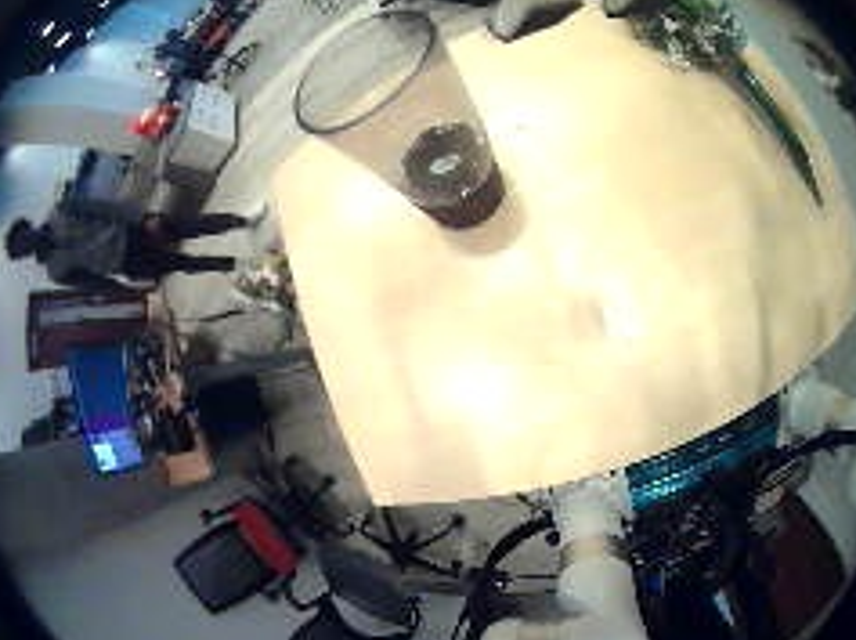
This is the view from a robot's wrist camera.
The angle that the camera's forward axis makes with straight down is 23°.
